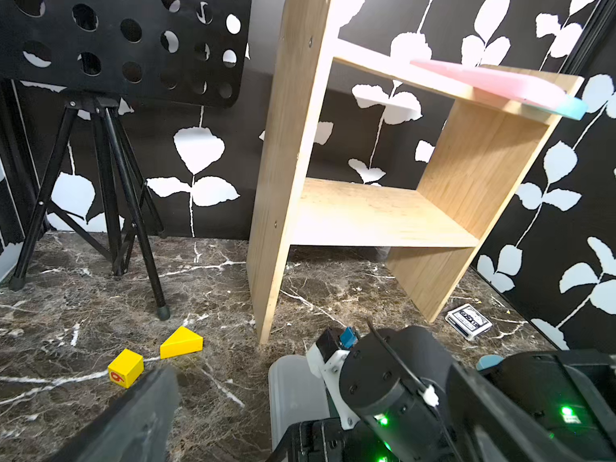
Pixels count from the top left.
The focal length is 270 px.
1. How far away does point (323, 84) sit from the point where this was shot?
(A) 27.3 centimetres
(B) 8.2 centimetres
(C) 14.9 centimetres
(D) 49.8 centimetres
A
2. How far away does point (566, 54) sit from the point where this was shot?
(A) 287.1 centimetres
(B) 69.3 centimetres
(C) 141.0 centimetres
B
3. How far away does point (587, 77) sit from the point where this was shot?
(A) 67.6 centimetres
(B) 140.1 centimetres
A
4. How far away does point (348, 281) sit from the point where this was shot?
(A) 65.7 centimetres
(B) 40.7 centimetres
A
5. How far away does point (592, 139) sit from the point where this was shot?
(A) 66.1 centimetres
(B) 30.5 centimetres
A
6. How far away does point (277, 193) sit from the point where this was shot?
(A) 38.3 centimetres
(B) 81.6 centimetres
A
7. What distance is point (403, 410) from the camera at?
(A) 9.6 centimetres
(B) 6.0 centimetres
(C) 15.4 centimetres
C
